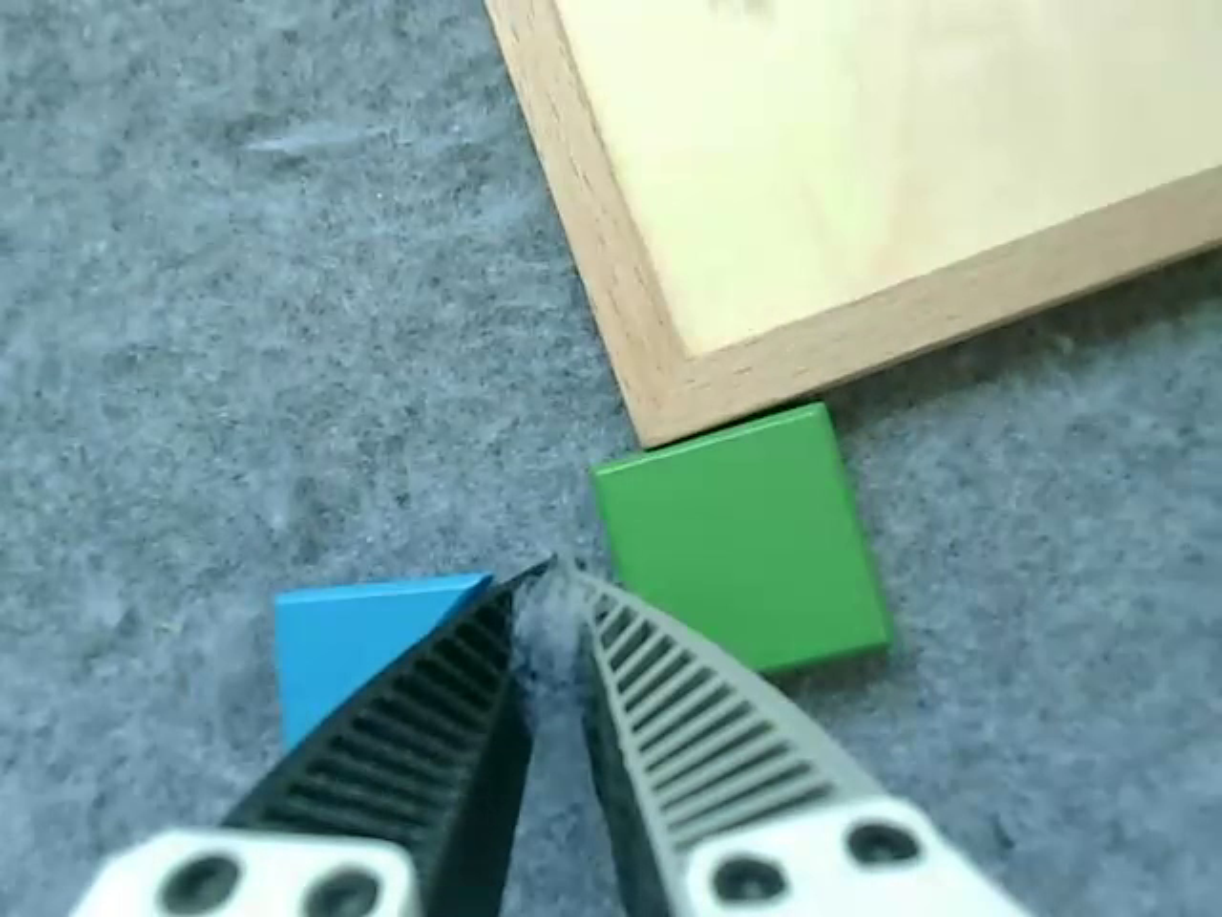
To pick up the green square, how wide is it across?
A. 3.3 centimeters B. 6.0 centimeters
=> A
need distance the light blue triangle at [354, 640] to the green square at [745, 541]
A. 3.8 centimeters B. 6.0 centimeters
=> B
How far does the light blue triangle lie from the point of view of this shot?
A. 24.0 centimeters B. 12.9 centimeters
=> B
